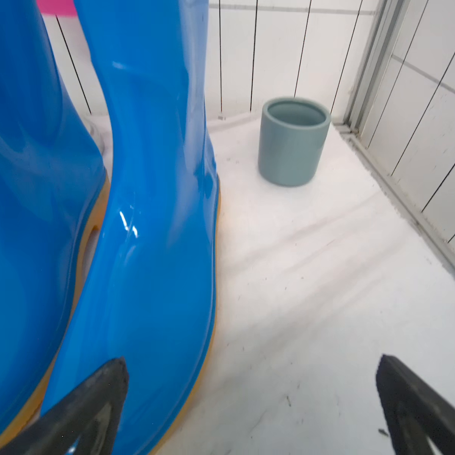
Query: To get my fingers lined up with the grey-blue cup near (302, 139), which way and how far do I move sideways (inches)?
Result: right by 1.8 inches
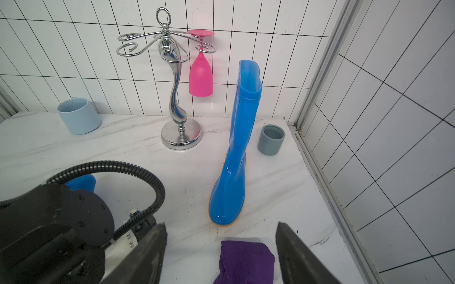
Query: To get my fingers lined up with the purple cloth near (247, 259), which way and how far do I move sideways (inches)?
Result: right by 1.6 inches
